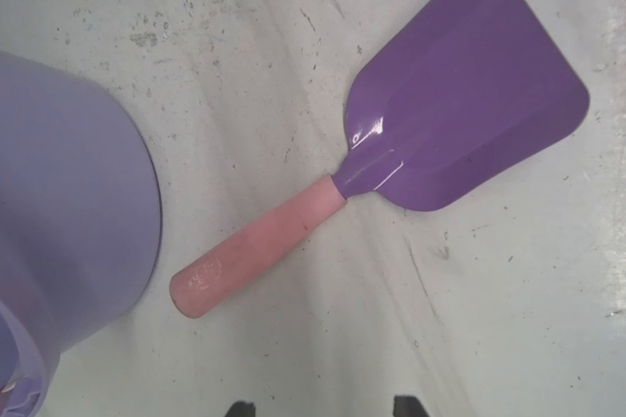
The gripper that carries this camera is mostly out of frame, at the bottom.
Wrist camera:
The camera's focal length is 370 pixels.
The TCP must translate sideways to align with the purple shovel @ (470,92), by 66 millimetres to the right.
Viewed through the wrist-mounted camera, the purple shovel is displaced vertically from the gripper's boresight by 58 millimetres up.
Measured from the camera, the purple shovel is 155 millimetres away.
